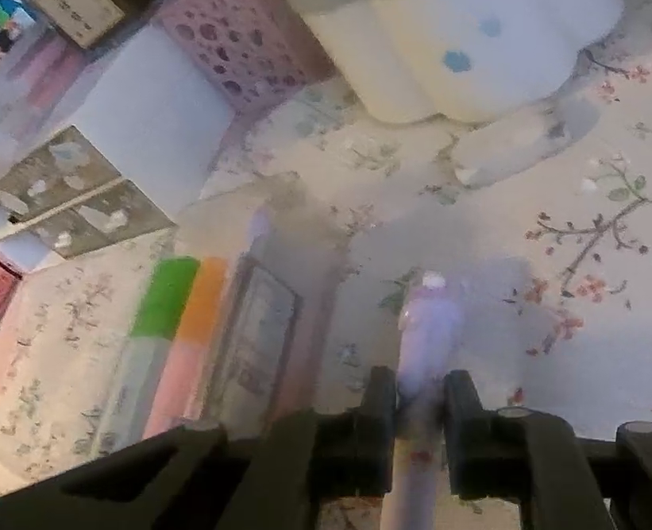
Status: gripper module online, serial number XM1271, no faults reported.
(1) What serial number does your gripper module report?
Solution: XM1271
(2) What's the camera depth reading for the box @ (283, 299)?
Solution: 8.7 inches
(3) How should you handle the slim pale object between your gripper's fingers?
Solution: Hold it gently but firmly around its barrel so that it doesn't slip or get squeezed too hard.
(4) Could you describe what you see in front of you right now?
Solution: I see a pale surface with a floral pattern of branches, leaves and small reddish flowers, and my black gripper fingers are around a slim lilac object. To the left are items with green and orange tops, and at the back are a pink container with holes and a white object with blue spots.
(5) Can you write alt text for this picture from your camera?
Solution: A black gripper at a slim pale lilac object above a floral-patterned surface with assorted small items around it.
